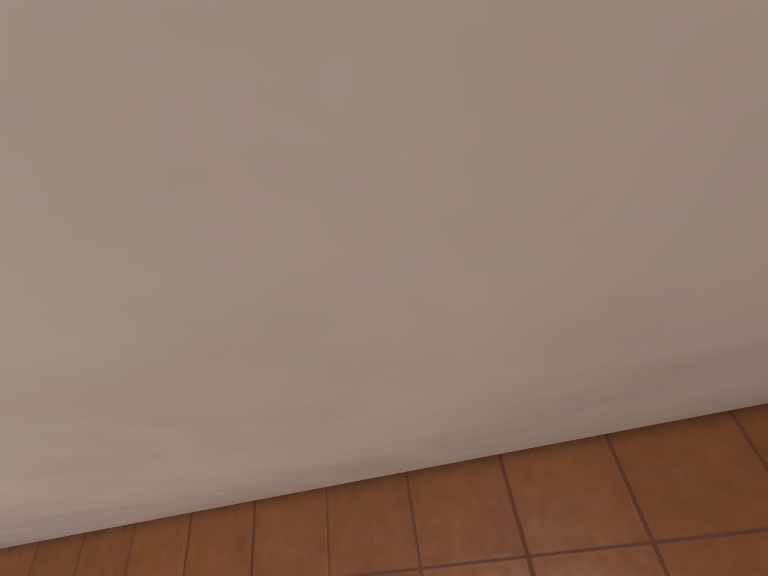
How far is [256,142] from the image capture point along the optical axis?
11.5cm

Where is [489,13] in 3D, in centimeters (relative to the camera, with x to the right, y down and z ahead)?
(2.8, -7.3, 9.3)

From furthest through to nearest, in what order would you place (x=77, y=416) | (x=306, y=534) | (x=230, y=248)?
(x=306, y=534), (x=77, y=416), (x=230, y=248)

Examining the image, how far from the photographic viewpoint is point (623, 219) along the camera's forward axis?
17.6 cm

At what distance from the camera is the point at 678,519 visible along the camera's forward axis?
85.8 cm

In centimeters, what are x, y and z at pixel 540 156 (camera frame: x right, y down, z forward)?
(6.0, -5.1, 13.5)

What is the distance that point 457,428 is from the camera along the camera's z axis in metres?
0.606

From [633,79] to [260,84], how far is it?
0.385 ft

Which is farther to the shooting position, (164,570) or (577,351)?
(164,570)

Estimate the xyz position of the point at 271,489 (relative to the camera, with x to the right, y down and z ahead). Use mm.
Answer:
(-336, 602, 1051)

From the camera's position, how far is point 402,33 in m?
0.094

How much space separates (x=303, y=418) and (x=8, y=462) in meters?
0.340

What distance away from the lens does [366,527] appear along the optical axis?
111.4 cm

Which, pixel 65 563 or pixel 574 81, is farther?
pixel 65 563

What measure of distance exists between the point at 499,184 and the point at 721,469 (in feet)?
3.857

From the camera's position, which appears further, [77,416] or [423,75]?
[77,416]

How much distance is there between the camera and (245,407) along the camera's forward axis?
1.147 feet

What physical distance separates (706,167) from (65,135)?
240 mm

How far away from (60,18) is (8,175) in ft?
0.200

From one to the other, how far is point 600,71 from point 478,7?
0.047 m

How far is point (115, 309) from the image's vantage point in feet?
0.598

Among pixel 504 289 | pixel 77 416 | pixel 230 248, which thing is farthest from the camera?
pixel 77 416

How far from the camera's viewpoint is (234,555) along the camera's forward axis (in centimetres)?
123.5
